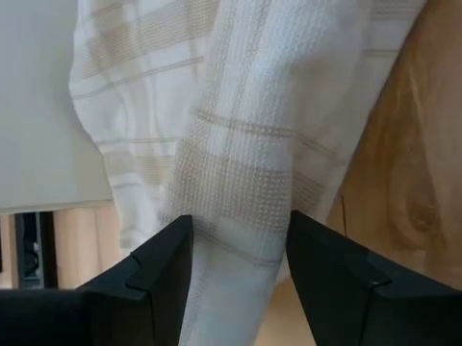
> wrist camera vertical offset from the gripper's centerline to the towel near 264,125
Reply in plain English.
Moving 3.8 cm up aligns it.
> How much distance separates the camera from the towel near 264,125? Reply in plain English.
About 9.0 cm.
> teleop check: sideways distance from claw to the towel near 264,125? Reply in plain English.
About 0.6 cm to the right.
